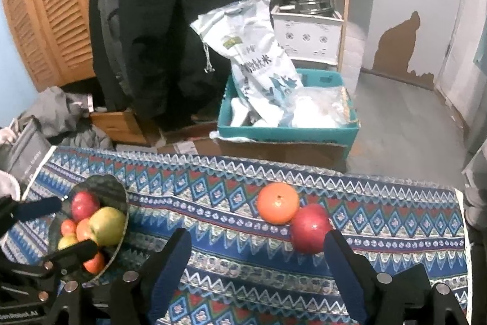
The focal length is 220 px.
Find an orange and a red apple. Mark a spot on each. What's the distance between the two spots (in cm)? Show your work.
Orange: at (277, 202), depth ~ 32.3 cm
Red apple: at (309, 225), depth ~ 28.7 cm
Offset across the image ~ 4.9 cm
Depth offset = 32.3 - 28.7 = 3.6 cm
Straight-line distance = sqrt(offset across the image**2 + depth offset**2) = sqrt(4.9**2 + 3.6**2) = 6.1 cm
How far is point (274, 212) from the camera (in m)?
0.324
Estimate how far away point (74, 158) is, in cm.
46.1
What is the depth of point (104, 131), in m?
0.918
